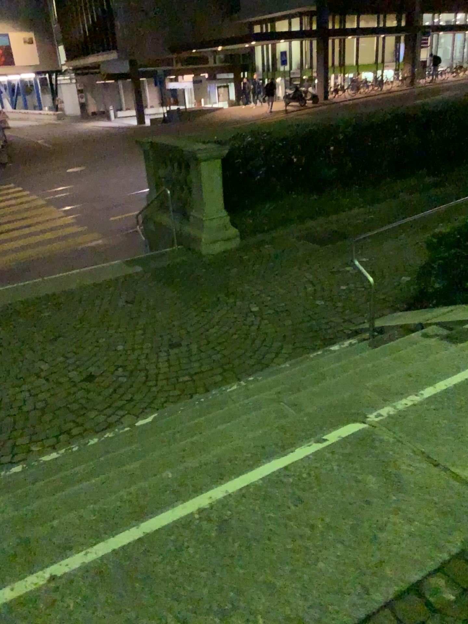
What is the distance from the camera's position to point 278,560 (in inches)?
64.3

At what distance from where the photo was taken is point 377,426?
224cm

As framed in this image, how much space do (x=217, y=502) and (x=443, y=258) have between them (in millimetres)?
3679

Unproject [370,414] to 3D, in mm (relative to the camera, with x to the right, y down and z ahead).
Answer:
(633, 503, 2389)

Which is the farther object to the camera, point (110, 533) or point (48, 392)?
point (48, 392)

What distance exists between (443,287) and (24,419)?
3.76 m

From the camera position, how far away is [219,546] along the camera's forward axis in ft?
5.60

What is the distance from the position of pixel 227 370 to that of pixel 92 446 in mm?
1406

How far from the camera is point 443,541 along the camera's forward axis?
166 cm

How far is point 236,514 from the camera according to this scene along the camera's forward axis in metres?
1.84

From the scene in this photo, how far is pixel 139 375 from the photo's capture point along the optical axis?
441cm

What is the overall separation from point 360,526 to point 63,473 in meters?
1.74

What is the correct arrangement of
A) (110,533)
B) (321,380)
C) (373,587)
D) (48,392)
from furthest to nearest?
(48,392) > (321,380) > (110,533) > (373,587)

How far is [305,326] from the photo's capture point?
489 cm

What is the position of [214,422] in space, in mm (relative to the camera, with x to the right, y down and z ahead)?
(-108, 685, 3053)

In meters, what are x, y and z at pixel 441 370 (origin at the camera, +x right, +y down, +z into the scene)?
(1.13, 0.35, 2.82)

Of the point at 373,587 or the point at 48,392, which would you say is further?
the point at 48,392

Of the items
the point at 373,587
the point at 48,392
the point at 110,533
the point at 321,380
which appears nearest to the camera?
the point at 373,587

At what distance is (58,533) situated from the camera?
2025 mm

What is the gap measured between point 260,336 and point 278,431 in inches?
91.7

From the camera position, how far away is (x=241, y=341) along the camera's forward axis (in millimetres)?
4812

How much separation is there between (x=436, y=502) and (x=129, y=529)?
108 centimetres

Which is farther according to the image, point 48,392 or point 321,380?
point 48,392
